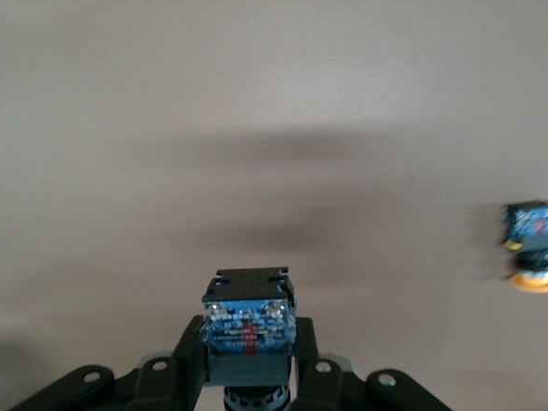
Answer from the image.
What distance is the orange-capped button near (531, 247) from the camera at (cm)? 32.3
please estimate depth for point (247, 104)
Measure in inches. 13.7
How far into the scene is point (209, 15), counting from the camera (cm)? 33.4
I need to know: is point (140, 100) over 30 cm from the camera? Yep
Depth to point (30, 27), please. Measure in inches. 13.9
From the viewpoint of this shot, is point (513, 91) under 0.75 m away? Yep
